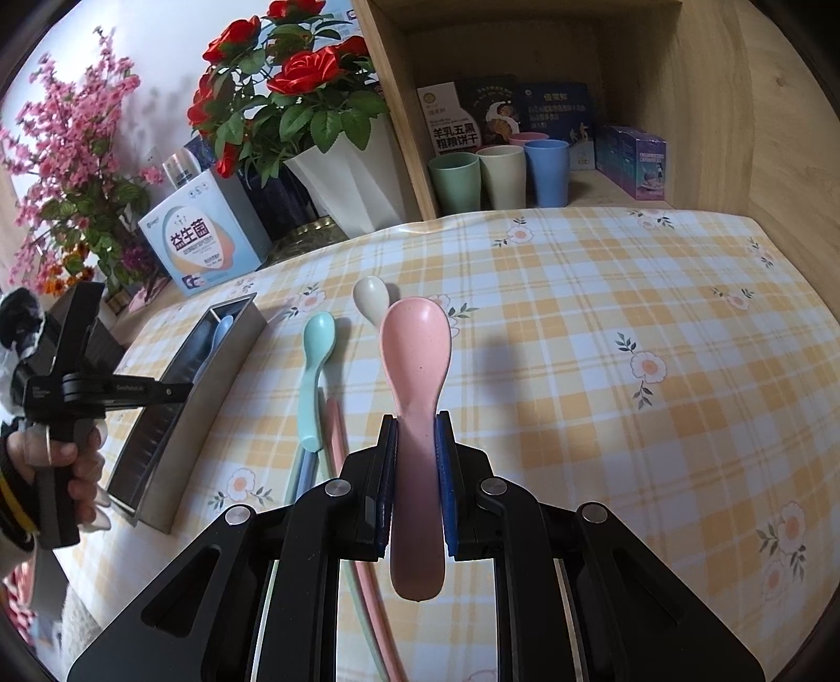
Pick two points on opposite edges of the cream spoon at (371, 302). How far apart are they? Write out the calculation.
True span ≈ 3.6 cm
Edge pixels: (360, 313), (387, 288)
Span in pixels = √((387 - 360)² + (313 - 288)²) = 37 px
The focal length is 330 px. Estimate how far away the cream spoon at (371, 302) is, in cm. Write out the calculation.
Depth = focal length · true span / span in pixels = 330 · 3.6 / 37 = 32.1 cm
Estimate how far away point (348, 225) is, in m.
0.454
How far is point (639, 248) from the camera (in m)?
0.290
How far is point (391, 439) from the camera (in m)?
0.106
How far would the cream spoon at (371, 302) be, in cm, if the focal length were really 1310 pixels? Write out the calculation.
Depth = focal length · true span / span in pixels = 1310 · 3.6 / 37 = 127.5 cm
